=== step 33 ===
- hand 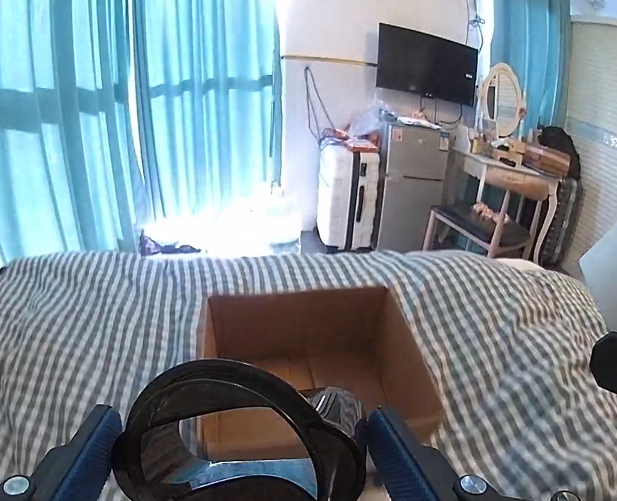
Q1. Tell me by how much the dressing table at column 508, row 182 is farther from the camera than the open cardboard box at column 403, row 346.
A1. approx. 1.07 meters

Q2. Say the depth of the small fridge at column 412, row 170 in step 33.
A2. approx. 2.05 meters

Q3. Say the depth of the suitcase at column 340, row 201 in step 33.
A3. approx. 2.06 meters

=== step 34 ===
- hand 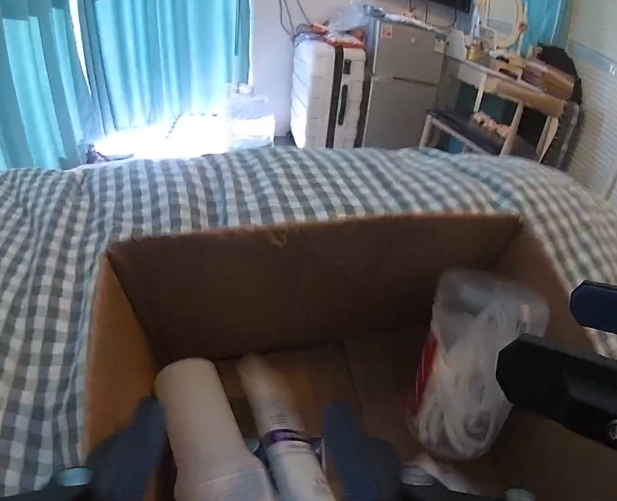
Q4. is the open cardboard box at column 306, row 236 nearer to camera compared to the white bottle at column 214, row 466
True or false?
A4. false

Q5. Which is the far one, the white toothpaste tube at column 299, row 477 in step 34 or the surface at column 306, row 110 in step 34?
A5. the surface at column 306, row 110 in step 34

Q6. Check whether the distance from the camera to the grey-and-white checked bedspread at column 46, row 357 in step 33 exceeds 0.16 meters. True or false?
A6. true

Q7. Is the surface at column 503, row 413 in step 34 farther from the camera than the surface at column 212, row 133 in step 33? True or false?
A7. false

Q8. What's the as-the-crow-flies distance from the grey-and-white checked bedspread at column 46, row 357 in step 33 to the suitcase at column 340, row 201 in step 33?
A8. approx. 1.80 meters

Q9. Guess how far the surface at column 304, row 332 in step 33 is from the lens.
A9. approx. 0.45 meters

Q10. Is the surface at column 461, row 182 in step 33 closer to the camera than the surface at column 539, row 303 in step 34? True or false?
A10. false

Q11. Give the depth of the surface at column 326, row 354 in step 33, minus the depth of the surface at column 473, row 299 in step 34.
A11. 0.32 meters

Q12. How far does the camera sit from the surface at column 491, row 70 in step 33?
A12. approx. 2.13 meters

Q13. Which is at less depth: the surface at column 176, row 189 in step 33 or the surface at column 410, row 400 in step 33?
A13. the surface at column 410, row 400 in step 33

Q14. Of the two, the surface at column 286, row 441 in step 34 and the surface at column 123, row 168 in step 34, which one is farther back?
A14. the surface at column 123, row 168 in step 34

